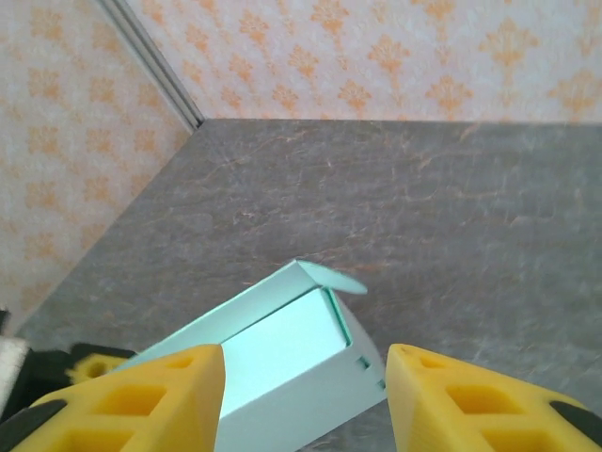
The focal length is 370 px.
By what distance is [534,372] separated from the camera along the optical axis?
286 millimetres

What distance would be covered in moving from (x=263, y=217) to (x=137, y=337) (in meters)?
0.23

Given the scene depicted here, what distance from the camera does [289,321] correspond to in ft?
0.67

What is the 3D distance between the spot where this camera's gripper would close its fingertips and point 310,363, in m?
0.10

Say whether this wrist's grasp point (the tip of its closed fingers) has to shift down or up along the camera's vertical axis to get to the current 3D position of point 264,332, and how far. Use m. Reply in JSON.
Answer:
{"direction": "down", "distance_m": 0.026}

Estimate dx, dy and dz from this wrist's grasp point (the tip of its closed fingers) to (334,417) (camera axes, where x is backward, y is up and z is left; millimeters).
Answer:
(-141, -89, -19)

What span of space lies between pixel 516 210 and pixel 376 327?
191mm

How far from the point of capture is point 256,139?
0.67 m

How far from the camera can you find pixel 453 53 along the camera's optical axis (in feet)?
1.44

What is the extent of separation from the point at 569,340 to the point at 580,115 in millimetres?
273

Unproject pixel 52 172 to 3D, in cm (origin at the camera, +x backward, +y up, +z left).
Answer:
(-65.2, 9.0, 45.2)

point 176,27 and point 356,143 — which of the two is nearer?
point 356,143

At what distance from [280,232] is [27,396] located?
1.080 ft

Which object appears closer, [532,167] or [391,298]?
[391,298]

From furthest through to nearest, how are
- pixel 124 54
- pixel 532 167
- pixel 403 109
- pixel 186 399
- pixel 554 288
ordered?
pixel 124 54 → pixel 403 109 → pixel 532 167 → pixel 554 288 → pixel 186 399

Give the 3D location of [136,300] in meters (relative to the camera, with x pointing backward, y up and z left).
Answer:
(-0.515, -0.110, 0.236)

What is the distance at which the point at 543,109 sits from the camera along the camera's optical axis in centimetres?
43.4

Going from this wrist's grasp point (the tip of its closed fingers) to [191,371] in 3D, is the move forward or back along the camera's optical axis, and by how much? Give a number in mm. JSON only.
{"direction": "back", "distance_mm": 18}

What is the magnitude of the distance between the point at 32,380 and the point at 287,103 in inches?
22.02

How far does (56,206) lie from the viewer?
668 mm

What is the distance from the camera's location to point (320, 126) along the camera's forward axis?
0.62 metres

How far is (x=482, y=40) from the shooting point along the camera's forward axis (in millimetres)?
410

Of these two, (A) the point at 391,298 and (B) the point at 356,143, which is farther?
(B) the point at 356,143

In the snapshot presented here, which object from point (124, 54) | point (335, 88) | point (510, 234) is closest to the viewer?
point (510, 234)

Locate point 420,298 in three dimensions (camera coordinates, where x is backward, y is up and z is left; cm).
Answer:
(-36.0, -7.4, -11.4)

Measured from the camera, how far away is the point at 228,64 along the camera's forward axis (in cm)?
66.2

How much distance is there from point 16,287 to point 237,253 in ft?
1.46
